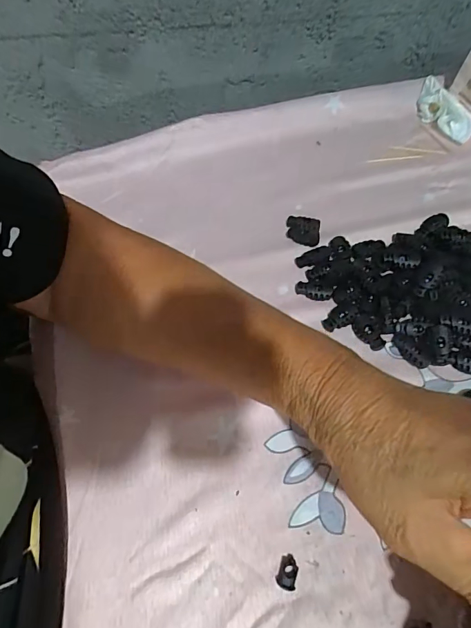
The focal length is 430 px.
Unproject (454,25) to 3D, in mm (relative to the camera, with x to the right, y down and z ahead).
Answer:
(368, -485, 715)

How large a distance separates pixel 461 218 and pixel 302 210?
140 millimetres

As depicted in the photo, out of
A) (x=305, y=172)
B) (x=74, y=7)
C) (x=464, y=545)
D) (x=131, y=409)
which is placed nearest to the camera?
(x=464, y=545)

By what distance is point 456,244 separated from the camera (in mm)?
340

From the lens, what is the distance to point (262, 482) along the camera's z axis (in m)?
0.275

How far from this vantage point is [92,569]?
0.824ft

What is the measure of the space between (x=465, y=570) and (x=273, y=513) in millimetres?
125

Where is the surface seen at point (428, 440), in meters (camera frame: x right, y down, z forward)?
(0.076, 0.050, 0.168)

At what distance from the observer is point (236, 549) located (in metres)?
0.256

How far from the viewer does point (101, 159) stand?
421 mm

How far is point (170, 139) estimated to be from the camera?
1.397 ft

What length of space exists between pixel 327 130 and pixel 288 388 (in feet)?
1.092

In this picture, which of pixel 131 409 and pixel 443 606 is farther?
pixel 131 409

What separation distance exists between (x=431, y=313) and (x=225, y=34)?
1.970 ft

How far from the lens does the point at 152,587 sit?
0.246 m

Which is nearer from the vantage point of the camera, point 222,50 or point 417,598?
point 417,598

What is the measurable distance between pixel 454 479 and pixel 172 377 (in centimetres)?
18.9

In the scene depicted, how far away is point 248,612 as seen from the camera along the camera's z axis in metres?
0.238

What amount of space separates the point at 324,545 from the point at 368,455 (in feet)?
0.367

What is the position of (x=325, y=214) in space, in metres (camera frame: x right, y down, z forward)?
(0.083, -0.091, 0.391)

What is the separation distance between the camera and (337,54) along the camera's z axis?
725 mm

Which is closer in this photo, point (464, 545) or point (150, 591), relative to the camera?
point (464, 545)

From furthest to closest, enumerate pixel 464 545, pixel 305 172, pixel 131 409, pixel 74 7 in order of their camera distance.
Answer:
pixel 74 7, pixel 305 172, pixel 131 409, pixel 464 545
